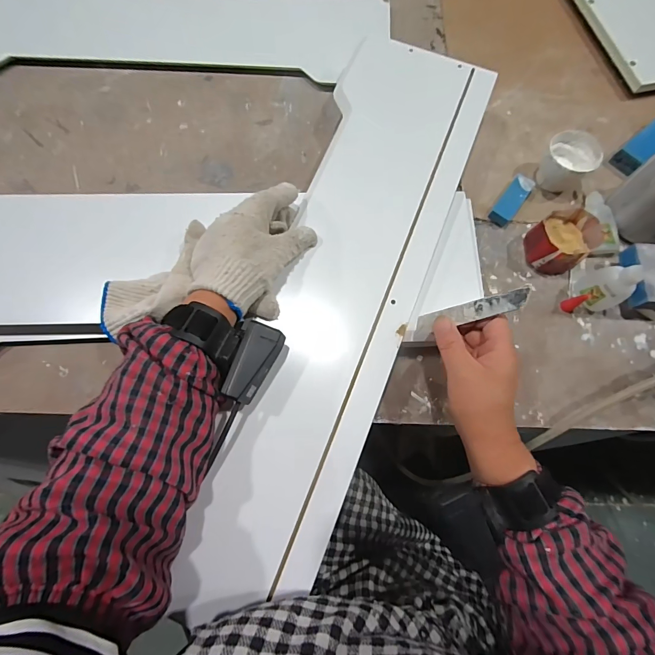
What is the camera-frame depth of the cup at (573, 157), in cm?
43.1
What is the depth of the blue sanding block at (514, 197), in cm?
43.6
